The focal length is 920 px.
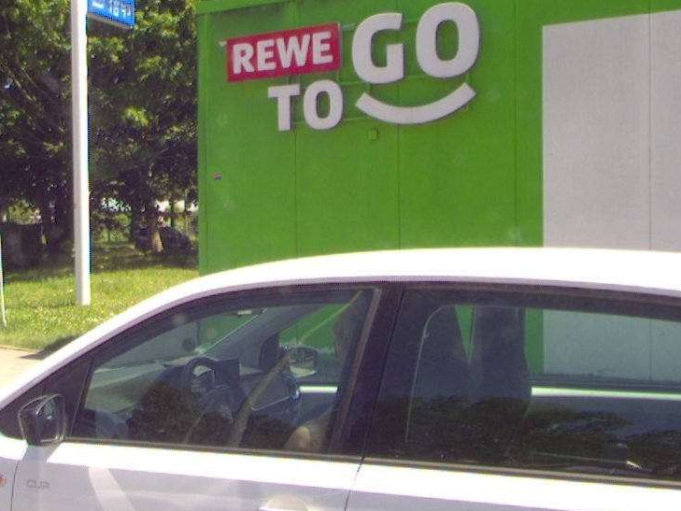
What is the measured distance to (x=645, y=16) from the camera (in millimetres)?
8584

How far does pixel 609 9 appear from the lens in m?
8.68

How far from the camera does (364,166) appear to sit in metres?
9.56

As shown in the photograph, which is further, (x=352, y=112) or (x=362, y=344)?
(x=352, y=112)

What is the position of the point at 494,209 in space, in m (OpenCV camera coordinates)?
(1.39, -0.42, 9.08)

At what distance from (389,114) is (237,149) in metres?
1.74

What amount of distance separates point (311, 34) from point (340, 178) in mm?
1466

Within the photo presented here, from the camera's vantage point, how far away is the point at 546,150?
352 inches

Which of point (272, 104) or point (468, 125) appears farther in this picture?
point (272, 104)

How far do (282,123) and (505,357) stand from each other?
23.4 ft

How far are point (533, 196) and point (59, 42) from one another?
34.4 ft

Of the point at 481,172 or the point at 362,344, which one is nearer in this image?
the point at 362,344

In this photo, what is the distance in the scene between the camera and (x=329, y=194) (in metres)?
9.68

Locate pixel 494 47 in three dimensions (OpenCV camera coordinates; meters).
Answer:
(1.40, -1.89, 9.04)

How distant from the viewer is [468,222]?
9174mm

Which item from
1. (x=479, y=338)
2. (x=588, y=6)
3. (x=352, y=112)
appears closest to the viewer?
(x=479, y=338)

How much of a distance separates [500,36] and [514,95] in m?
0.55

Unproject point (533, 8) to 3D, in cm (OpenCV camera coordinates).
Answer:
(172, -219, 892)

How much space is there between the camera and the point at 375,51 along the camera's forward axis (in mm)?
9408

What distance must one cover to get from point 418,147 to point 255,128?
1.79 meters

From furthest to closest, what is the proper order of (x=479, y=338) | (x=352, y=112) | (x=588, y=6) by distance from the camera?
(x=352, y=112), (x=588, y=6), (x=479, y=338)

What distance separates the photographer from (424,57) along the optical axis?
9.17 m

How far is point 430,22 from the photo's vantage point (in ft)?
29.9
